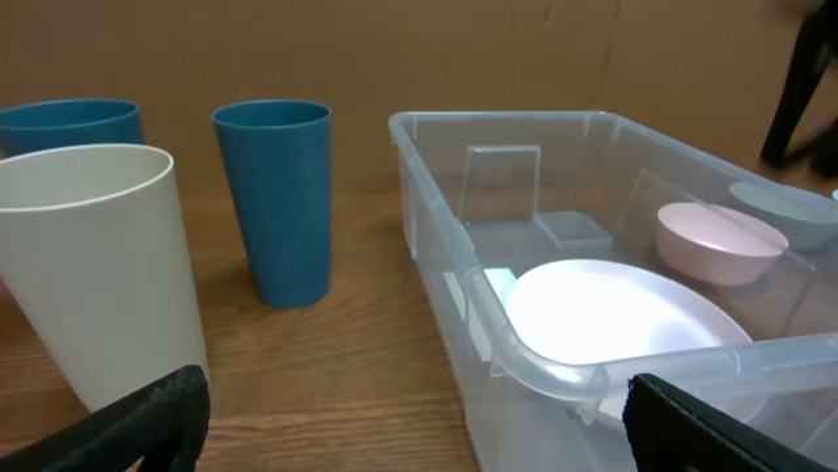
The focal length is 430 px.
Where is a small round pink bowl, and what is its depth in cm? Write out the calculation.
Pixel: (720, 253)
Edges: (658, 228), (774, 261)
Size in pixels = sqrt((774 - 658)^2 + (261 - 228)^2) = 121 px
Physical size ≈ 11.0 cm
Distance = focal length * physical size / size in pixels = 430 * 11.0 / 121 = 39.1 cm
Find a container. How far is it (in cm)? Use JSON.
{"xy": [540, 188], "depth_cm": 52.5}
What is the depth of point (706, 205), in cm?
37.2
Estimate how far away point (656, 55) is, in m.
0.59
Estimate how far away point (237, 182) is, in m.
0.32
